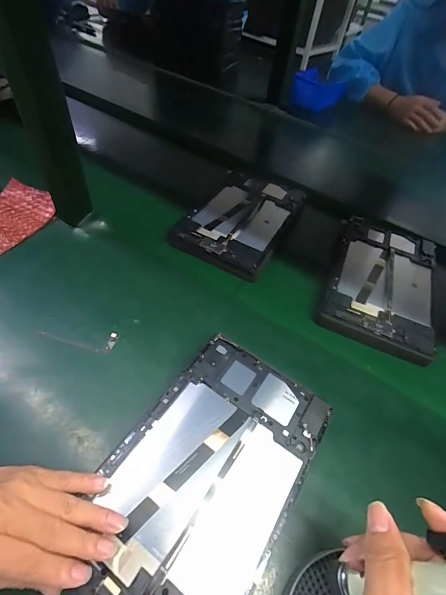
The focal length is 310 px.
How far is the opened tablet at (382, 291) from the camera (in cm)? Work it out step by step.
Edge pixels: (316, 307), (435, 348)
Physical size ~ 19.2 cm
Apparent size = sqrt((435 - 316)**2 + (348 - 307)**2) = 126 px
Depth = focal length * physical size / apparent size = 310 * 19.2 / 126 = 47.2 cm
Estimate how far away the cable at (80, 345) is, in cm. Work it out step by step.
Edge pixels: (37, 333), (118, 335)
Physical size ~ 9.7 cm
Apparent size = sqrt((118 - 37)**2 + (335 - 333)**2) = 81 px
Depth = focal length * physical size / apparent size = 310 * 9.7 / 81 = 37.1 cm
